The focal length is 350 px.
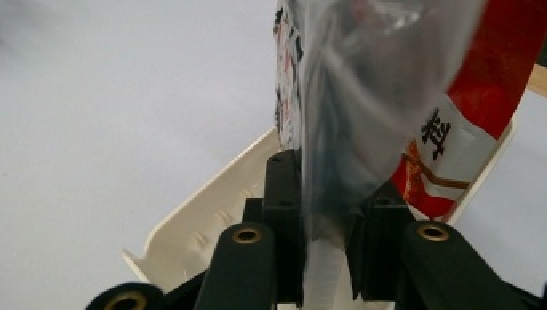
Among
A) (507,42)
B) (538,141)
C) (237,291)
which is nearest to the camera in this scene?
(237,291)

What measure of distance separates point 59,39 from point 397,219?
0.492m

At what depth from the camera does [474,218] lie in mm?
279

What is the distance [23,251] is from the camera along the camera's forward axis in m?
0.284

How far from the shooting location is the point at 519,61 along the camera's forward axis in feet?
0.444

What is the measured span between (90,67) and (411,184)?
0.373m

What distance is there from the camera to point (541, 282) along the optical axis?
248 mm

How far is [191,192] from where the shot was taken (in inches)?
12.03

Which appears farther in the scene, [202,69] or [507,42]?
[202,69]

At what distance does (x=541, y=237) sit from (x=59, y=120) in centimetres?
45.4

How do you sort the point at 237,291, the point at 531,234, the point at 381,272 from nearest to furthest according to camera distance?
the point at 237,291 < the point at 381,272 < the point at 531,234

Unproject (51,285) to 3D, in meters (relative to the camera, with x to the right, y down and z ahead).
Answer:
(-0.166, 0.098, 0.267)

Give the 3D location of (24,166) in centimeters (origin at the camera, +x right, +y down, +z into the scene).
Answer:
(-23.1, 1.1, 33.3)

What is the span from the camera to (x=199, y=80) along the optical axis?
0.386 meters

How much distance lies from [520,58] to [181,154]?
27.2cm

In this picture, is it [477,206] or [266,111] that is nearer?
[477,206]

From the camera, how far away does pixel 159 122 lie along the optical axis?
35.5 cm

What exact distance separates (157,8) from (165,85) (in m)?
0.150

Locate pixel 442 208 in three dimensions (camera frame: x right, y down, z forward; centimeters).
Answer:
(10.5, 3.3, 21.1)

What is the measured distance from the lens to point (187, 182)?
311 mm

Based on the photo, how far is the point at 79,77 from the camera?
0.399 metres

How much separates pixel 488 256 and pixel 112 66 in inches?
16.60

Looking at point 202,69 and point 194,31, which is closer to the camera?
point 202,69
